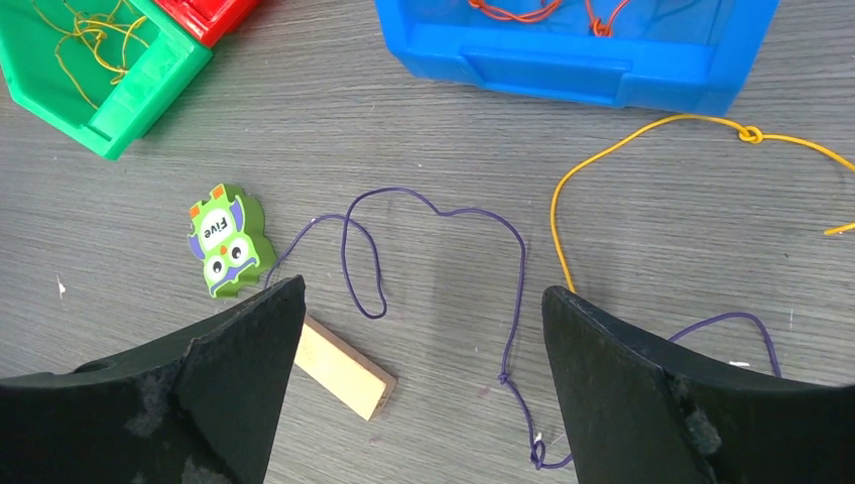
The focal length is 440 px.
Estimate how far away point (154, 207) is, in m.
0.35
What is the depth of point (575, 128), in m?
0.23
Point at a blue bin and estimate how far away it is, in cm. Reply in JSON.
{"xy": [675, 59], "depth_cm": 16.3}
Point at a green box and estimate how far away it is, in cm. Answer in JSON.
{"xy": [164, 65], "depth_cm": 30.4}
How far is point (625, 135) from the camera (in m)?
0.22
